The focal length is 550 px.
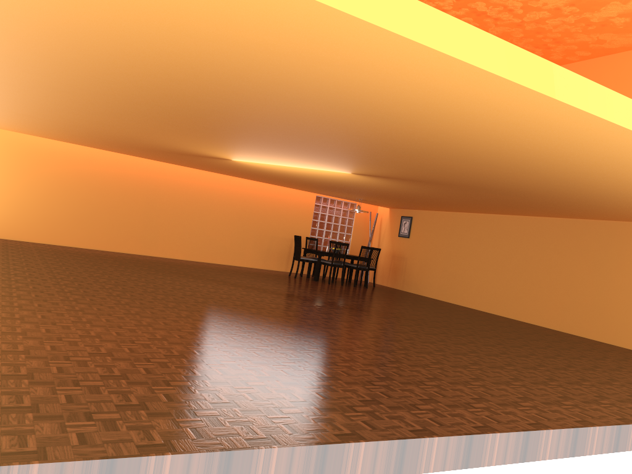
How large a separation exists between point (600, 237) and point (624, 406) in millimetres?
4652

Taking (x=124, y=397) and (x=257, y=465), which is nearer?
(x=257, y=465)

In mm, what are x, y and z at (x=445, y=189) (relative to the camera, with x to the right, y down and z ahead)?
(1695, -627, 7174)

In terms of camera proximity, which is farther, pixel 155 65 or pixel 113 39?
pixel 155 65

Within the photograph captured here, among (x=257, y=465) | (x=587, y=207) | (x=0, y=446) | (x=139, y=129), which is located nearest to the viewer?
(x=0, y=446)

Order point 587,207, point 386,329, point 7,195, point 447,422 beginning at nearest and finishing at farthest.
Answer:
point 447,422
point 386,329
point 587,207
point 7,195

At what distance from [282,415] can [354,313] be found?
4035mm

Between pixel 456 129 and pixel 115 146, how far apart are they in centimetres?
611

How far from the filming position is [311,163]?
264 inches

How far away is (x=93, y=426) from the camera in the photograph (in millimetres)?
2061

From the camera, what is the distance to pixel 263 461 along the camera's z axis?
210cm

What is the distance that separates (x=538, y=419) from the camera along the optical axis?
314 centimetres

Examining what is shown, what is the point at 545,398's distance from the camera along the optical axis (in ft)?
12.1

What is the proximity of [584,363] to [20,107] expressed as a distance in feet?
21.2

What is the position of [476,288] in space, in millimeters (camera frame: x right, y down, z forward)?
(2858, 920, 9768)

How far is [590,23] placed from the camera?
724 centimetres

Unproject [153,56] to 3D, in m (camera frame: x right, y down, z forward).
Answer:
(-0.94, -1.04, 3.15)

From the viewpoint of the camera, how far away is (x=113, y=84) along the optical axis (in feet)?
13.3

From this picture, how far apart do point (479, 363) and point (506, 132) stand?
1990mm

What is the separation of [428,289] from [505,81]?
8489mm

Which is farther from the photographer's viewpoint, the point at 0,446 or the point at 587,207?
the point at 587,207

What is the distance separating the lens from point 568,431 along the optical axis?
9.99ft

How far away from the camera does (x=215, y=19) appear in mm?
2419
